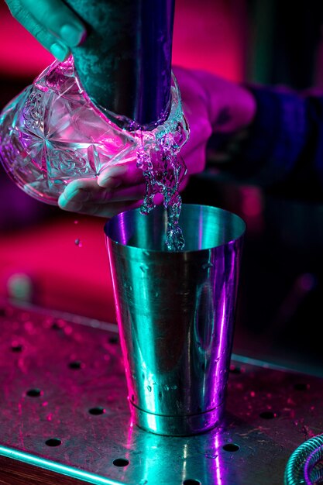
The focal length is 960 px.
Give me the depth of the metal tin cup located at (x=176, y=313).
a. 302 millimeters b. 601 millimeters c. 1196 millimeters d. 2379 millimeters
b
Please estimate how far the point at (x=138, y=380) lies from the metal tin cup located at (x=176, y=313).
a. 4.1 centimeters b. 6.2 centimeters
b
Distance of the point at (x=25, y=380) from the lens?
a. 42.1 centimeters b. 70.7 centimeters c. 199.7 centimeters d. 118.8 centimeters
b
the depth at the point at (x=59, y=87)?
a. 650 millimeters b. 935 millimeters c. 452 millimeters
a
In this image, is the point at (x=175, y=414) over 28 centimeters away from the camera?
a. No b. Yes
b
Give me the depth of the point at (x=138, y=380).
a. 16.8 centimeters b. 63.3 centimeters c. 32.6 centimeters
b
